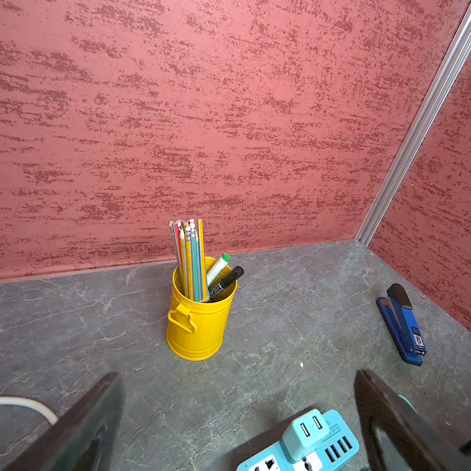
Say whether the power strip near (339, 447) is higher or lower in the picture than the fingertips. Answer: lower
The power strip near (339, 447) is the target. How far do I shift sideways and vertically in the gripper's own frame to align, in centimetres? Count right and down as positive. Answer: [12.2, 27.3]
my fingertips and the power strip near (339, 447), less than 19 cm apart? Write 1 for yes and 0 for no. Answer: 0
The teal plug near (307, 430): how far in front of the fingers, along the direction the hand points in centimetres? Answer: 10.2
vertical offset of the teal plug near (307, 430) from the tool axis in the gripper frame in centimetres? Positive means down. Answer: 21.8
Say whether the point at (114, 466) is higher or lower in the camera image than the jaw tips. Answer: lower
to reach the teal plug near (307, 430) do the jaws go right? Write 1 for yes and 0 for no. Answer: 1
